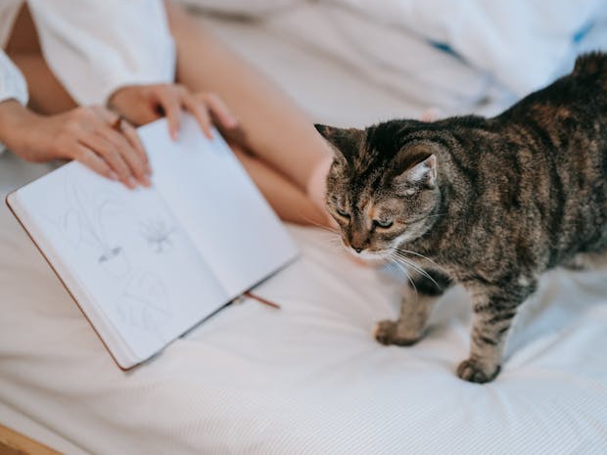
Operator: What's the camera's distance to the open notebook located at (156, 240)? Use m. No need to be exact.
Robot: roughly 0.84 metres
